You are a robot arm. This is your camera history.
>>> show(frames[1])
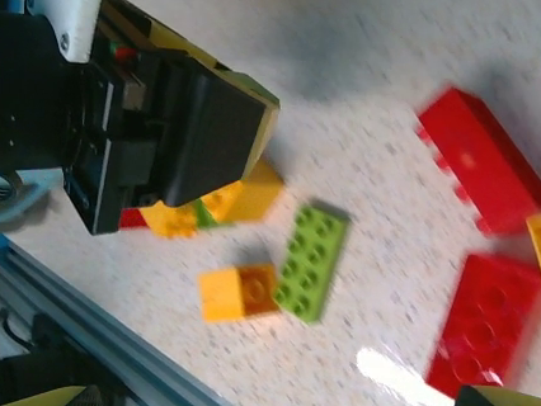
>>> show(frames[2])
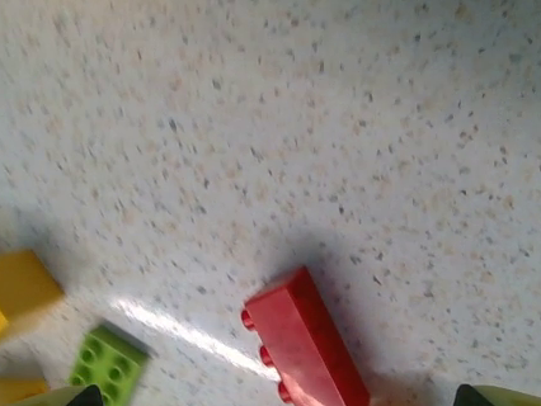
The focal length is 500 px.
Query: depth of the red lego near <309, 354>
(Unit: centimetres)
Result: 17.9
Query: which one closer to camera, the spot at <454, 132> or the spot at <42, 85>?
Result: spot at <454, 132>
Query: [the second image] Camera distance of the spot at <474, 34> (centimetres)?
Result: 18.2
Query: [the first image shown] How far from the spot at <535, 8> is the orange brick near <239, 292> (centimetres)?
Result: 20.3
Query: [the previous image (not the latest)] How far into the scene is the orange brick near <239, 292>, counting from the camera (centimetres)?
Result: 29.1
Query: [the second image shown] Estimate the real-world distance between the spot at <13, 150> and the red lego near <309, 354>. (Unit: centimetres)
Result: 17.5
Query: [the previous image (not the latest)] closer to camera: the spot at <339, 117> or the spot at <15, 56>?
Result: spot at <15, 56>
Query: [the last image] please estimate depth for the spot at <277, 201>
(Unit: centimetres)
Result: 21.0
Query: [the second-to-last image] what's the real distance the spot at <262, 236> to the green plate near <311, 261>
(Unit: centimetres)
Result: 5.5
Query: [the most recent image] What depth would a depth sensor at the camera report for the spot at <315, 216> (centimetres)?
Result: 20.6
